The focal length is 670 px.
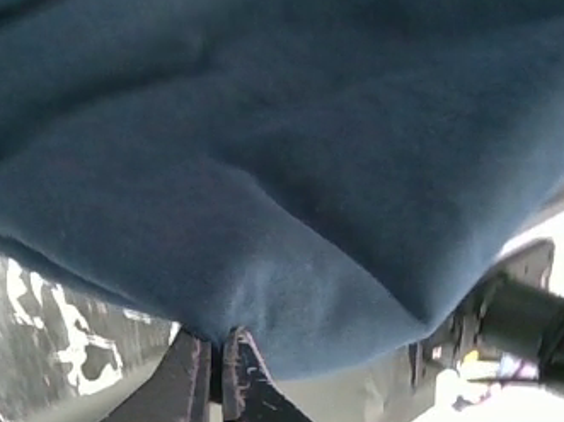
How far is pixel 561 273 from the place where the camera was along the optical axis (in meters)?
0.675

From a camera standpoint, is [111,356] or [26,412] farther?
[111,356]

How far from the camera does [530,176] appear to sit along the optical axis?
0.187 meters

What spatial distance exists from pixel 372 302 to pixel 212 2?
17.5 centimetres

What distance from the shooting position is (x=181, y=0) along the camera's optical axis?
0.922ft

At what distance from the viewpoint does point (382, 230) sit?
0.571ft

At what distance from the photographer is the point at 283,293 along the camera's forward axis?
0.152 m

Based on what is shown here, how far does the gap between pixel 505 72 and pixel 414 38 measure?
0.055 metres

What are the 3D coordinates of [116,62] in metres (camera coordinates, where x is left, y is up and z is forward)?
(0.066, 0.059, 0.264)

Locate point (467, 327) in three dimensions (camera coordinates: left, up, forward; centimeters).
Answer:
(-14.9, -9.5, 54.4)

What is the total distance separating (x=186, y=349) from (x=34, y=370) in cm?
21.2

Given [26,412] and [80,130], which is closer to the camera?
[80,130]

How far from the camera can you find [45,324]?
0.964ft

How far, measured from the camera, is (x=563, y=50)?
205 millimetres

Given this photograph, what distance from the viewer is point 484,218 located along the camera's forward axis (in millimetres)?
178

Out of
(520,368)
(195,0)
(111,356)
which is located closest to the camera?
(195,0)

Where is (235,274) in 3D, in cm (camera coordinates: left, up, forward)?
(1.0, -1.4, 14.5)

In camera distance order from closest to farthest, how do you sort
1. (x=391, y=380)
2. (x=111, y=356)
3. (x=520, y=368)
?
1. (x=111, y=356)
2. (x=391, y=380)
3. (x=520, y=368)

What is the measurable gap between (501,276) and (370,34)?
35.6 centimetres

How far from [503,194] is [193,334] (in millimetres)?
99

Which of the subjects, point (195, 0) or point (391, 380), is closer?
point (195, 0)

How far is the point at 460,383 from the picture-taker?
58.6cm
